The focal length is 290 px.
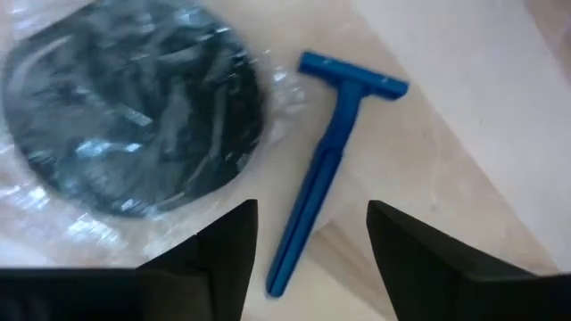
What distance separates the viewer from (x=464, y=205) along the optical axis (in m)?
0.131

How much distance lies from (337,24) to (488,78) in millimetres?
62

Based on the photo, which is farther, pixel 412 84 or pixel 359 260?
pixel 359 260

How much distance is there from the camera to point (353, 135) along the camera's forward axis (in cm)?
11.6

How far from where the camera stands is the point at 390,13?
99 mm

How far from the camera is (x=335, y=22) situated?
0.100 metres

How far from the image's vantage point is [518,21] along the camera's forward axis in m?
0.101

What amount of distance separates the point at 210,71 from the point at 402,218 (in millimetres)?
81

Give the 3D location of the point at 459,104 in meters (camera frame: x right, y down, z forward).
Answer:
(0.068, -0.023, 0.112)

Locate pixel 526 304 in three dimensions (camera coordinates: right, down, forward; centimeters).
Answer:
(3.6, 2.1, 4.3)

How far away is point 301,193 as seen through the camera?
0.123 metres

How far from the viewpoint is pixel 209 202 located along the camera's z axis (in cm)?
12.7

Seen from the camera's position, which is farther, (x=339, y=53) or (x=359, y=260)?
(x=359, y=260)

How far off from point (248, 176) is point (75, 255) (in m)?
0.094

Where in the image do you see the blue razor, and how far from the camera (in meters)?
(332, 160), 0.110 meters

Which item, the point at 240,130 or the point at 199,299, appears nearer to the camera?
the point at 199,299

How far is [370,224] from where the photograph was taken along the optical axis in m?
0.101

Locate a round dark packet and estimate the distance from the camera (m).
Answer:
[134,112], 0.109 m
